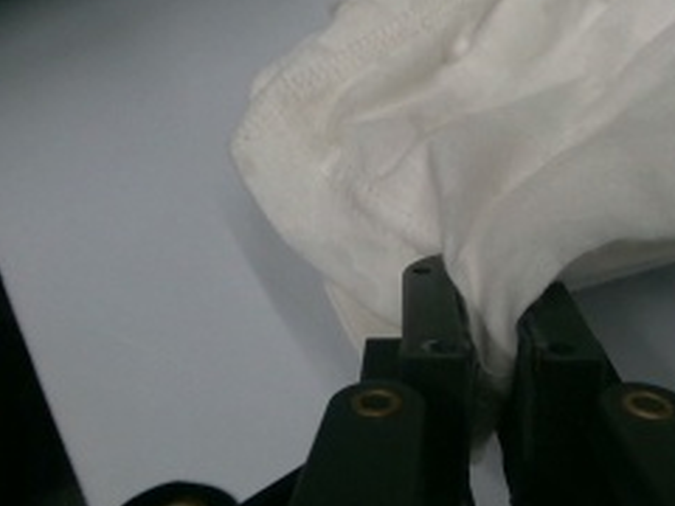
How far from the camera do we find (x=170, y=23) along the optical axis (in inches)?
8.17

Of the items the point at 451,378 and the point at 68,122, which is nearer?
the point at 451,378

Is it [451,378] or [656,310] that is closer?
[451,378]

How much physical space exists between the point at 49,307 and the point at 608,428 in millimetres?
157

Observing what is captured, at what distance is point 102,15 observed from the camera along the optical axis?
8.63 inches

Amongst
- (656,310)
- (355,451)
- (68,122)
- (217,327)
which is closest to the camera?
(355,451)

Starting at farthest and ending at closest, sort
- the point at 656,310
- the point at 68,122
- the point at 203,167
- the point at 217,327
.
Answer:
the point at 68,122, the point at 203,167, the point at 217,327, the point at 656,310

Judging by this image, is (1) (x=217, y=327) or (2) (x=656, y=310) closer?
(2) (x=656, y=310)

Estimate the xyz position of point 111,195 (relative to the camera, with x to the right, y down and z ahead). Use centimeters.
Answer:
(-6.5, -1.7, 18.6)

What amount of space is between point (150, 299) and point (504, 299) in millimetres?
113

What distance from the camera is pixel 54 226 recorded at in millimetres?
187

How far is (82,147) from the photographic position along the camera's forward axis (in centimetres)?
19.7

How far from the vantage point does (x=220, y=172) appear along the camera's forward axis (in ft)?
0.581

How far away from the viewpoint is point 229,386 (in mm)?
151

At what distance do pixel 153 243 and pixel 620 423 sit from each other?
0.141 metres

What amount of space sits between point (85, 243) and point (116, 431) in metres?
0.056

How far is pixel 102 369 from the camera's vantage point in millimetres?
164

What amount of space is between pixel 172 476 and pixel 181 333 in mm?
35

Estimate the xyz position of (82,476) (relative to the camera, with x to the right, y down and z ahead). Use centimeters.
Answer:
(-6.1, 5.4, 15.4)

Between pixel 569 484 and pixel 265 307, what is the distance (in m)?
0.098

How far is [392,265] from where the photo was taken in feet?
0.321

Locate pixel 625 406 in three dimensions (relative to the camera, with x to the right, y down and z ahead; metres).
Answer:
(0.031, 0.017, 0.063)

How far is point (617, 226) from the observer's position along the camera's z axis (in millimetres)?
80
